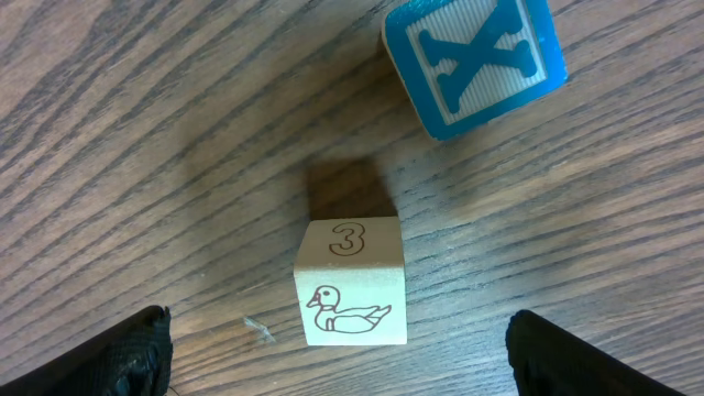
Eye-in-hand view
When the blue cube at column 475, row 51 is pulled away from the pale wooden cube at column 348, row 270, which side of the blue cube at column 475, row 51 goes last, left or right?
left
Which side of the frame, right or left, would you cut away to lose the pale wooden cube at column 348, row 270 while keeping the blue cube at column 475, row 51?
left
